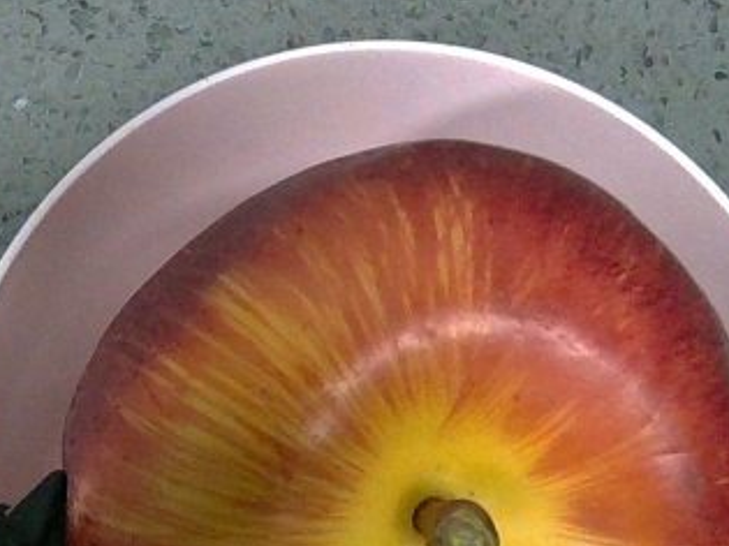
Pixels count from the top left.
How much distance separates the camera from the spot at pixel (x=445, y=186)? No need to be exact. Close to 9cm.
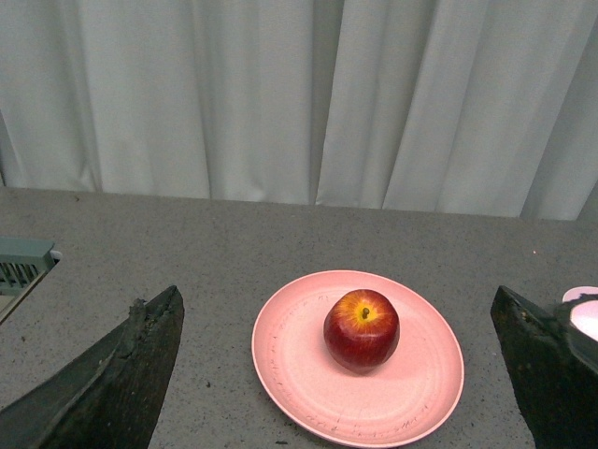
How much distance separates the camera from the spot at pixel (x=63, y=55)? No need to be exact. Close to 59cm.
